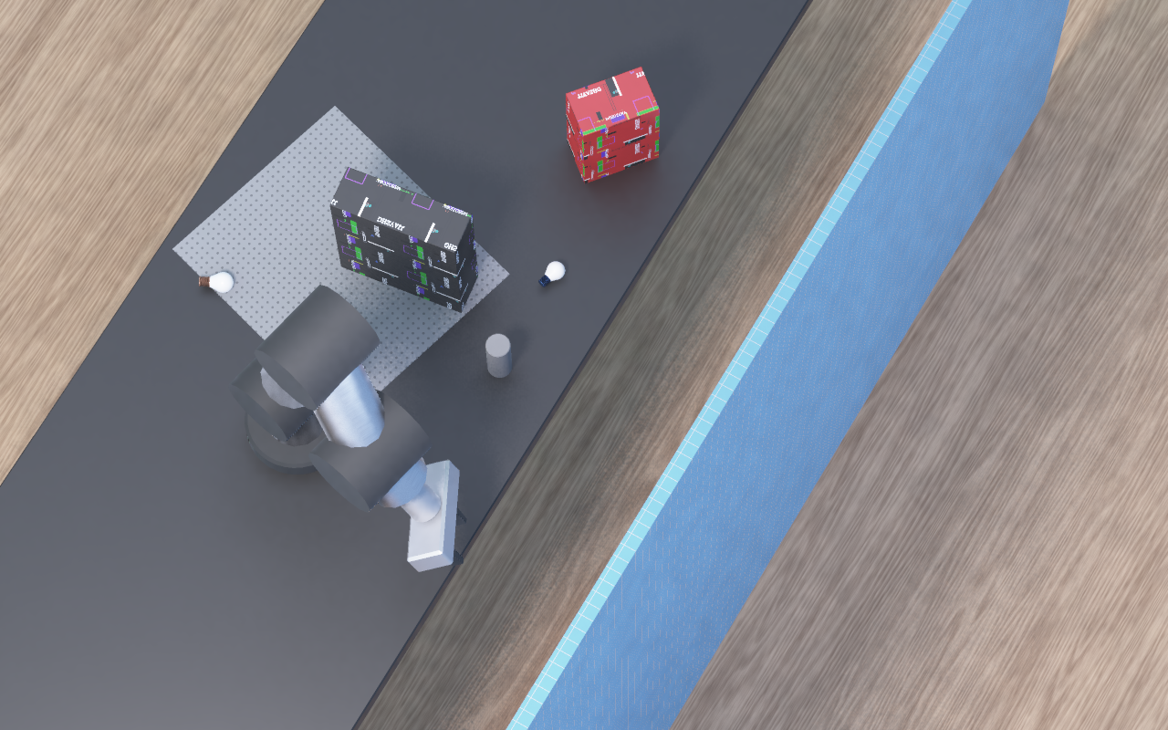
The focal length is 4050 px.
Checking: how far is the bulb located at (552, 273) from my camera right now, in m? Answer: roughly 5.19 metres
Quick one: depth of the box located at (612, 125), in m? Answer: roughly 5.11 metres
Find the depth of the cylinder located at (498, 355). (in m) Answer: roughly 5.09 metres
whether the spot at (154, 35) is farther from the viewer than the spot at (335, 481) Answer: yes
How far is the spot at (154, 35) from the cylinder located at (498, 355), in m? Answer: roughly 1.17 metres
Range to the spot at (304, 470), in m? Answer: roughly 5.11 metres
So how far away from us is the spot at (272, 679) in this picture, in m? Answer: roughly 5.03 metres
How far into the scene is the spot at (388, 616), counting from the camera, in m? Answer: roughly 5.06 metres
